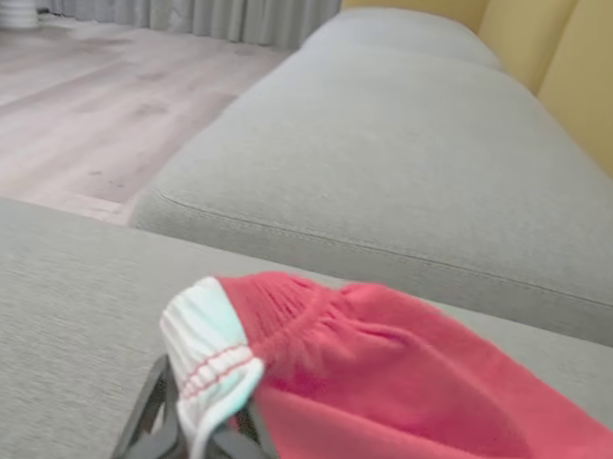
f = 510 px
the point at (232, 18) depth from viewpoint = 350.1 centimeters
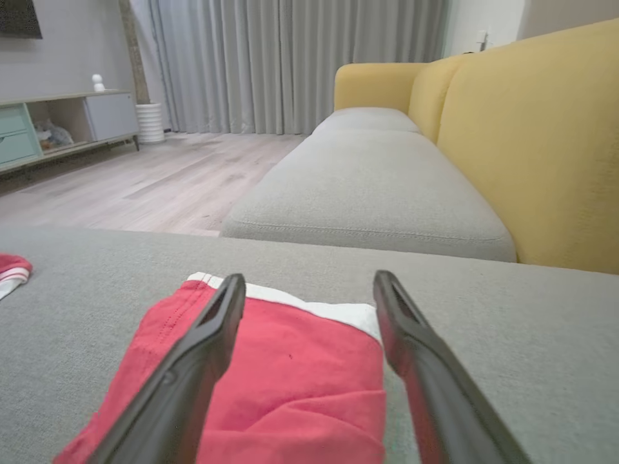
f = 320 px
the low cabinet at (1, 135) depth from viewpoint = 177.1 centimeters
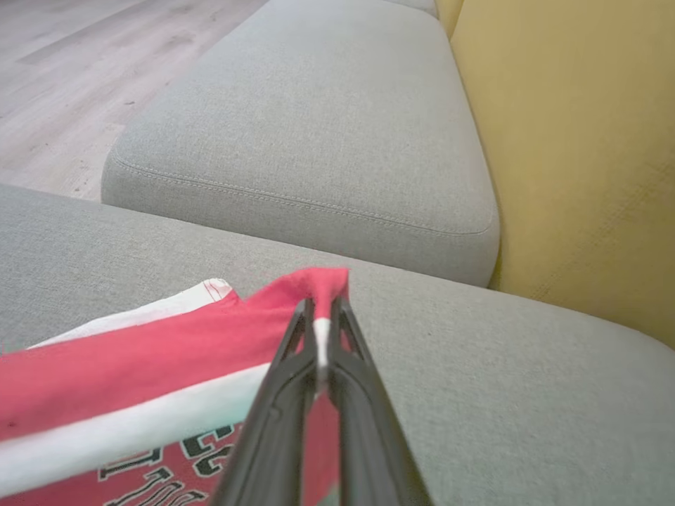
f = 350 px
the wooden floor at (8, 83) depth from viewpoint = 117.0 centimeters
